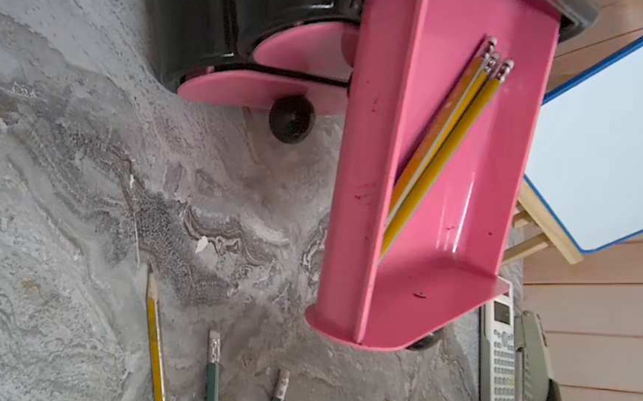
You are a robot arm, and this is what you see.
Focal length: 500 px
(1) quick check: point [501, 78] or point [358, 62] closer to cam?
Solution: Point [358, 62].
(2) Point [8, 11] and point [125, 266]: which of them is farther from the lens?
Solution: Point [125, 266].
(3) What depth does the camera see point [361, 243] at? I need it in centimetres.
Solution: About 22.1 centimetres.
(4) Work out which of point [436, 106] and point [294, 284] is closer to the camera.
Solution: Point [436, 106].
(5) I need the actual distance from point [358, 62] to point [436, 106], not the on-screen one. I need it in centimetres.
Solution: About 9.3 centimetres.
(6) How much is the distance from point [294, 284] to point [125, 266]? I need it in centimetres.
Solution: About 14.9 centimetres.
